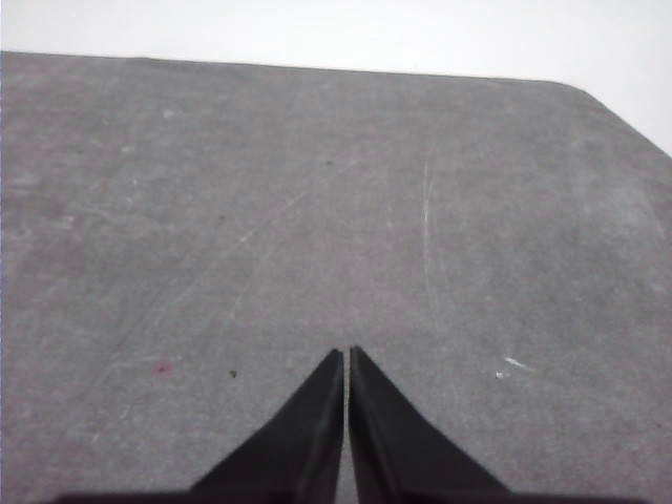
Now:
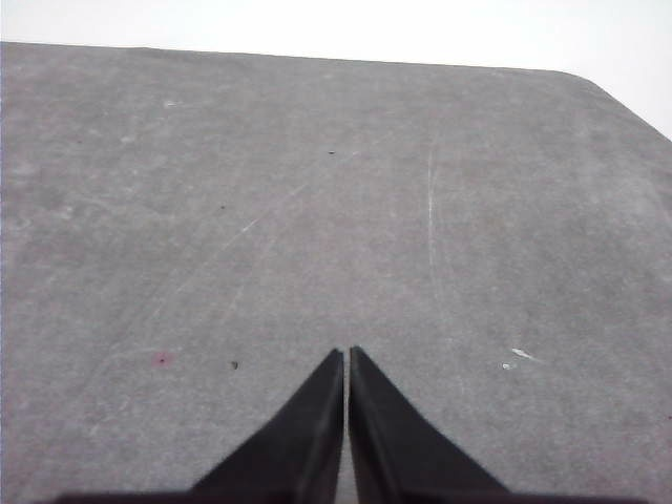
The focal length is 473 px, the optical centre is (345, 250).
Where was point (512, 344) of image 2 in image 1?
[506, 354]
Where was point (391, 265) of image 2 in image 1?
[387, 274]
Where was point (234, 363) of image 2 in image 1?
[233, 372]
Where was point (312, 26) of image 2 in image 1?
[310, 37]
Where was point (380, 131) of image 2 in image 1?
[377, 141]
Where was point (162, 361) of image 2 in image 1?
[161, 370]
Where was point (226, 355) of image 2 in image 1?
[225, 364]
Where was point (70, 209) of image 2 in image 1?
[71, 219]
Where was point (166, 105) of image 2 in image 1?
[166, 115]
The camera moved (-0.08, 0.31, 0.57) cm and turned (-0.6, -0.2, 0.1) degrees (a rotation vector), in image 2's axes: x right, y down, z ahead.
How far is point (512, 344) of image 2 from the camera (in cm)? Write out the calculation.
In image 1: (506, 354)
Lens distortion: small
Corrected for the turn = (506, 354) rotated by (0.6, 0.2, -0.1) degrees = (508, 349)
Parallax in y = 349 − 344 = 5 px, too small to triangulate
Depth ≈ 27.3 cm
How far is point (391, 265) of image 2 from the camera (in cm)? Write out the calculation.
In image 1: (387, 274)
Lens distortion: small
Corrected for the turn = (387, 274) rotated by (0.6, 0.2, -0.1) degrees = (389, 269)
Parallax in y = 269 − 265 = 4 px, too small to triangulate
Depth ≈ 32.2 cm
